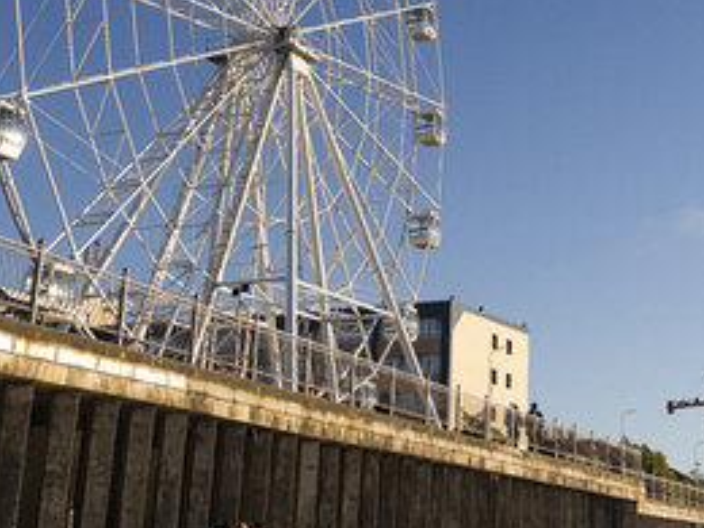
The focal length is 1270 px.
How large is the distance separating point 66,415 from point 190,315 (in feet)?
22.0

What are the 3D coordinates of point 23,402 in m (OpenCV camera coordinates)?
(-4.37, 1.84, 18.76)

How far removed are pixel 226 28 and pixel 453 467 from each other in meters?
13.2

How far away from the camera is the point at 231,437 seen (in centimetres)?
2344

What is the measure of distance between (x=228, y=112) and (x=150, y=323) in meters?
11.1

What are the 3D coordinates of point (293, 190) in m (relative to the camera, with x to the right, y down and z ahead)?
(-1.42, -1.99, 34.60)

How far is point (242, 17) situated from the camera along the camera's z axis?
35333 millimetres

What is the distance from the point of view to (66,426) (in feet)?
63.7

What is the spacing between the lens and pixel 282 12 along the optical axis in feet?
119

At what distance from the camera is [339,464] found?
26.8m

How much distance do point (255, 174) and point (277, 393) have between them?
10.5m

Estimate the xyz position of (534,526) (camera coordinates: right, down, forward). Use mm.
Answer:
(5371, 7554, 36942)

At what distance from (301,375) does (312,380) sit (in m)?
0.28

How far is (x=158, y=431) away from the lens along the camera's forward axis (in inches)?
895

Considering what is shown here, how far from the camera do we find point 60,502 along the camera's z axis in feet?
62.9

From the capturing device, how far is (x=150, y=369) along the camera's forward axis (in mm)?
21128

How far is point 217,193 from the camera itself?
34.3 m

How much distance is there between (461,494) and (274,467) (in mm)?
9149
